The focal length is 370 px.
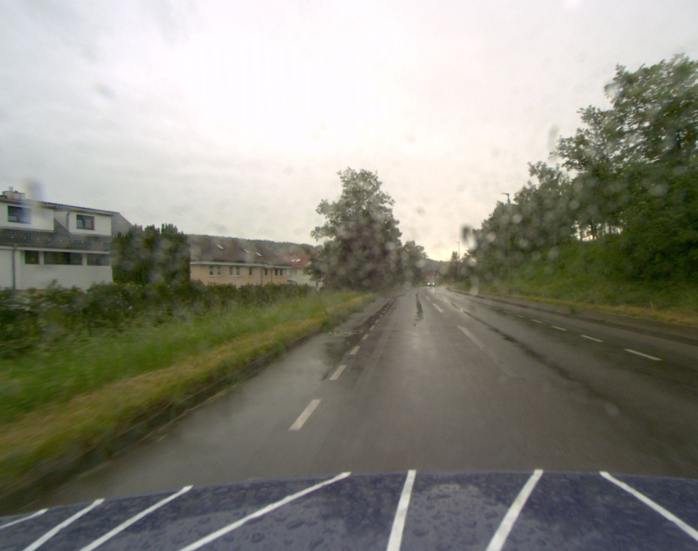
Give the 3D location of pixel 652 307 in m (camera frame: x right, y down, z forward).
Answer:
(10.63, 1.10, 11.43)

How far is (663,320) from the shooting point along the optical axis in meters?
9.74

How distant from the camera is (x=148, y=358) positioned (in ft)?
20.6

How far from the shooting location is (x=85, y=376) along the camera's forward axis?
534cm

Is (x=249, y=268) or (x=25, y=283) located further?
(x=249, y=268)

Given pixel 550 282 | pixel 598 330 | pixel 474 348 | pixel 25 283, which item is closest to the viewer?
pixel 474 348

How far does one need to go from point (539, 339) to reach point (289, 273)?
201ft

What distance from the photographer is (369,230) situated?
39.1m

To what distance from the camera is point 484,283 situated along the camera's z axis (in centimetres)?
4032

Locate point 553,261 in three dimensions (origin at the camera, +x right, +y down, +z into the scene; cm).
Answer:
(1748, -123, 2930)

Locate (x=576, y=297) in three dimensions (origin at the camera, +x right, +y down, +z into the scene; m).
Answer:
(11.08, 1.07, 16.51)

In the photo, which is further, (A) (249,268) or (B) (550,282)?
(A) (249,268)

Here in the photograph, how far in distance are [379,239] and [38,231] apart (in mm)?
28223

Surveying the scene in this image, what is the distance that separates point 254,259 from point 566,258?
41.8 meters

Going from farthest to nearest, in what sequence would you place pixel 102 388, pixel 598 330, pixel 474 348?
pixel 598 330 → pixel 474 348 → pixel 102 388

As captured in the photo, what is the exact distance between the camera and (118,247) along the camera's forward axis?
27802mm

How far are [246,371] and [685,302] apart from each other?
1281 cm

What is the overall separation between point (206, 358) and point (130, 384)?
175cm

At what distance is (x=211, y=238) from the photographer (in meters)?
56.9

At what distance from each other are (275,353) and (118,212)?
3794cm

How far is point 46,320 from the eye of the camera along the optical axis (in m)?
9.59

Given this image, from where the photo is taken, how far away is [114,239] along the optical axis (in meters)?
34.3

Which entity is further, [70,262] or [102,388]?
[70,262]
